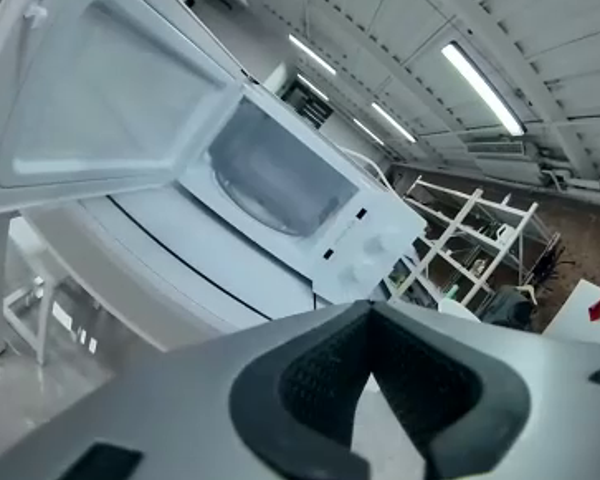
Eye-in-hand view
Guess how far pixel (x=460, y=32) is from the lens. Roughly 153 cm.
Estimate the distance between the camera and pixel (x=547, y=209). Roughly 208 cm.
Depth order question: does pixel (x=589, y=151) come after pixel (x=552, y=176) going away from the camera? Write 1 for yes and 0 for no. 0
Is it pixel (x=514, y=108) or pixel (x=414, y=169) that's farther from the camera? Pixel (x=414, y=169).
Quick one: depth of pixel (x=359, y=0)? Roughly 218 cm.
